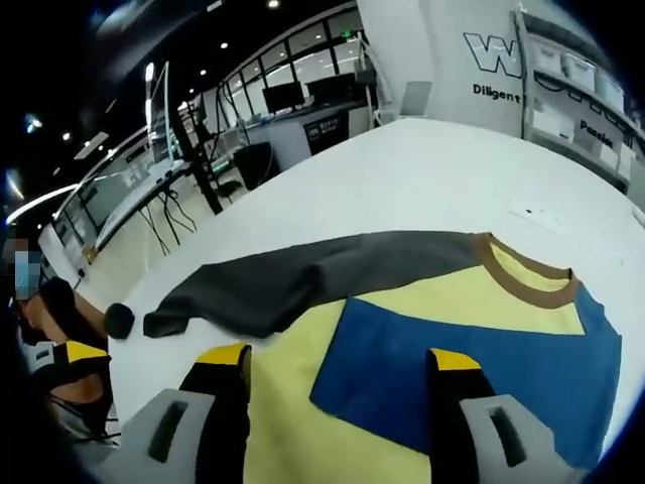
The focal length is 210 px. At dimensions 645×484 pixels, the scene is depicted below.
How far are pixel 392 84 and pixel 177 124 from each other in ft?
6.921

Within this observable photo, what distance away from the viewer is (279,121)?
1.708m

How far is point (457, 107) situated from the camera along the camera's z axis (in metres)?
1.598

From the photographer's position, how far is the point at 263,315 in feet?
0.591

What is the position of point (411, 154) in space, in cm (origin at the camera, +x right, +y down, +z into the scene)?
(16.7, -21.2, 40.3)

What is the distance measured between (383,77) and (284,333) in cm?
242.2

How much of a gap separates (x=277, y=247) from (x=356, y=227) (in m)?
0.099

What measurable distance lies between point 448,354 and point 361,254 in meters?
0.134

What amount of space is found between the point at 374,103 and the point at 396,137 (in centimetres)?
191.2

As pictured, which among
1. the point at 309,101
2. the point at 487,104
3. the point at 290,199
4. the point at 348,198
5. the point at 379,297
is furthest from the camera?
the point at 309,101

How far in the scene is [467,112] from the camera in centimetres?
156.3

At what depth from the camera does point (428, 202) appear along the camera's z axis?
0.264 m

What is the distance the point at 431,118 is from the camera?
6.118 ft

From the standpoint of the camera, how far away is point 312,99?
2811 mm

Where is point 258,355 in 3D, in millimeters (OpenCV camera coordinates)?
(-62, 84, 153)

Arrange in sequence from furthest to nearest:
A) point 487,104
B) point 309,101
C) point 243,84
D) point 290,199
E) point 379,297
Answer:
point 243,84
point 309,101
point 487,104
point 290,199
point 379,297

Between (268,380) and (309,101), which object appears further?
(309,101)

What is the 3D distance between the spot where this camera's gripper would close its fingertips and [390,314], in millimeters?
44

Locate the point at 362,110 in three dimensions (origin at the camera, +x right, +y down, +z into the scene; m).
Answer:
(0.307, -1.558, 1.935)

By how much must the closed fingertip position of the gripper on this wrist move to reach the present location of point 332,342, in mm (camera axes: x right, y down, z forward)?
(-13, 11, 21)

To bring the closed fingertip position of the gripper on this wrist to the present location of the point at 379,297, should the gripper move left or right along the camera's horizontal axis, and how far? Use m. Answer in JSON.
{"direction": "right", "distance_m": 0.026}

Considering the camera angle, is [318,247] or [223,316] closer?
[223,316]

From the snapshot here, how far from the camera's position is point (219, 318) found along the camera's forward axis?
0.189m

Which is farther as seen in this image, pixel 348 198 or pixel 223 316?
pixel 348 198

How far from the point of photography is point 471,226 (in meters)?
0.214

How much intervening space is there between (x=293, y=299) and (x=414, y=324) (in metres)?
0.105

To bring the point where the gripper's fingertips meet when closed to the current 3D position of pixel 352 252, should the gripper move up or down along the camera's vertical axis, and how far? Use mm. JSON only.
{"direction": "up", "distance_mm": 56}
